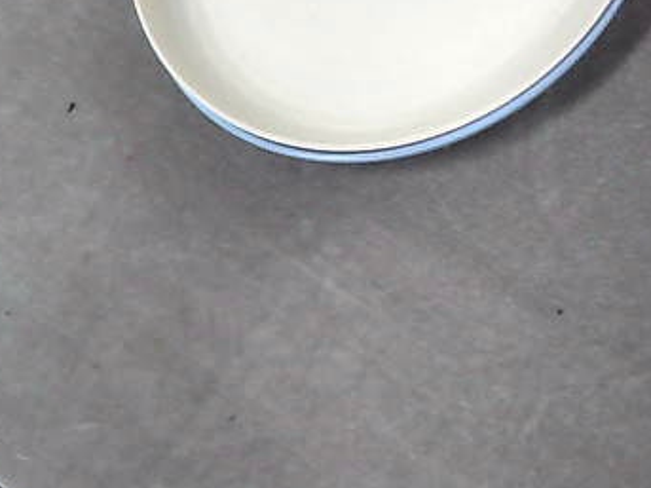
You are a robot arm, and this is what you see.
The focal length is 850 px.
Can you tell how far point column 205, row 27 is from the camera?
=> 0.375 metres from the camera.
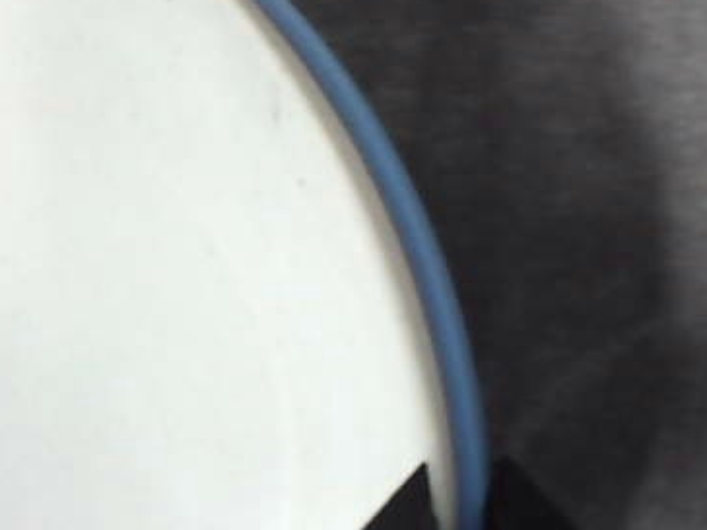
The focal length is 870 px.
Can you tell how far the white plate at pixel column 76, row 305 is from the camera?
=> 0.188 metres from the camera.
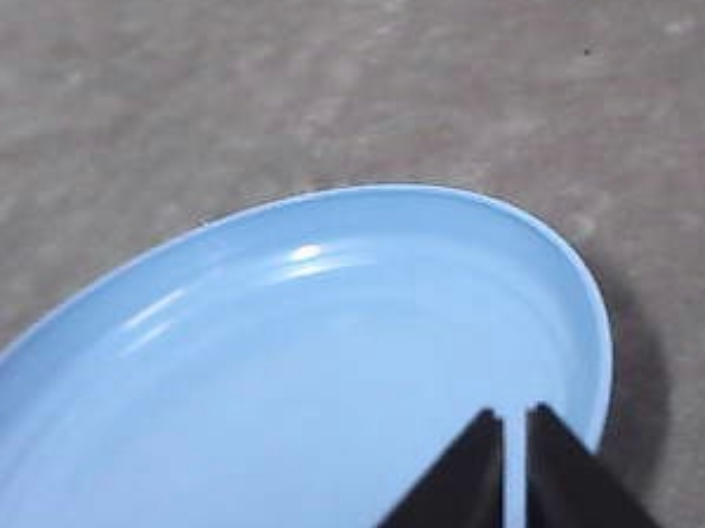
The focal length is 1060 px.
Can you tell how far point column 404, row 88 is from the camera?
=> 0.470 metres from the camera.
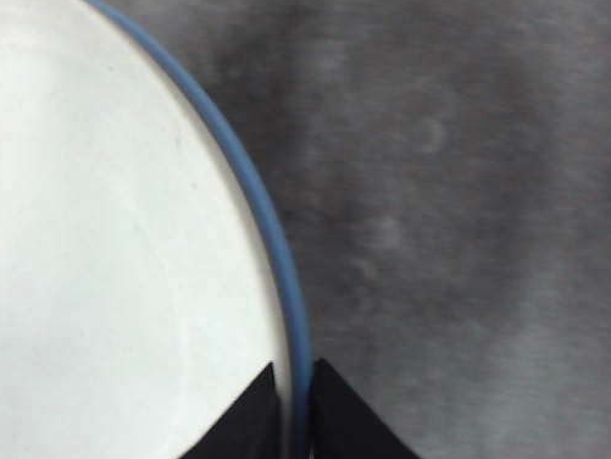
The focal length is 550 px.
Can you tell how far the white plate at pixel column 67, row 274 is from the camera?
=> 0.175 metres from the camera.
